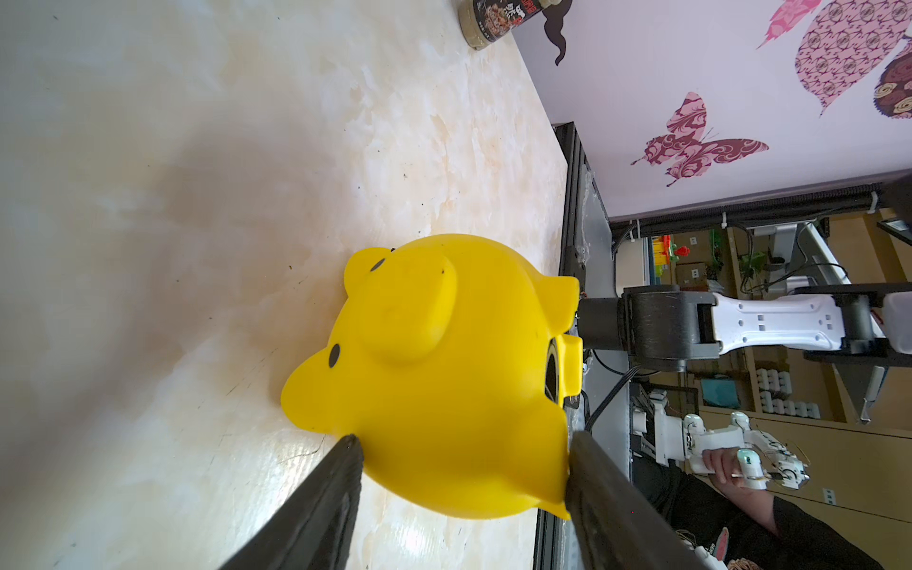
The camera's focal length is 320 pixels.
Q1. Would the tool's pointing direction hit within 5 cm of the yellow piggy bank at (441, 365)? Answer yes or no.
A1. yes

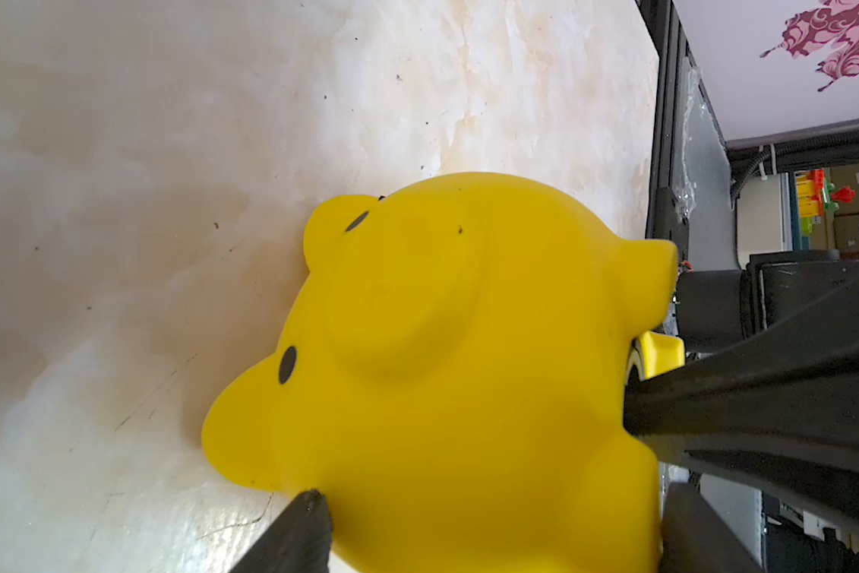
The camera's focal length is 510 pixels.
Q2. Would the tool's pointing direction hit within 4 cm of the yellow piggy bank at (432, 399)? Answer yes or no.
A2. yes

